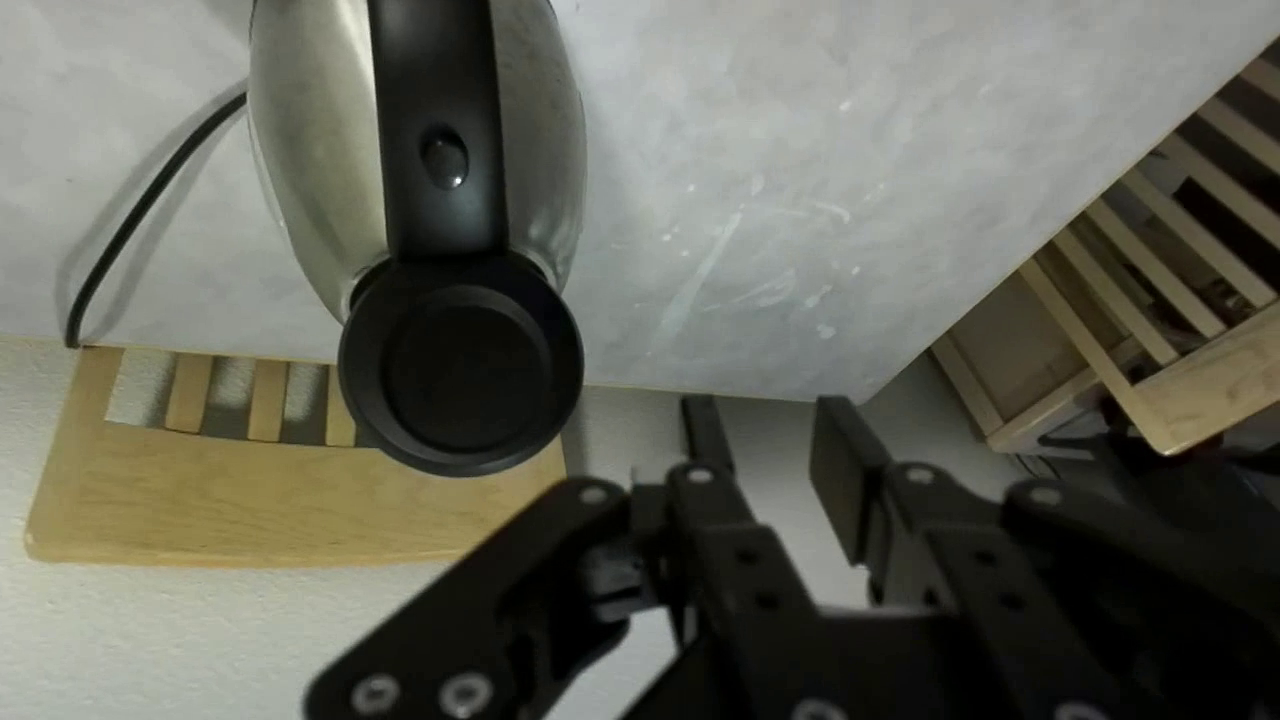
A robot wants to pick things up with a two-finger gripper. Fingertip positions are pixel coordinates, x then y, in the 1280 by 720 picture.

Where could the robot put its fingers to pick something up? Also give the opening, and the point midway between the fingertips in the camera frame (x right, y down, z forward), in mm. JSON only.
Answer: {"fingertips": [[82, 242], [131, 258]], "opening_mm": 28, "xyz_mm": [-355, -75, 489]}

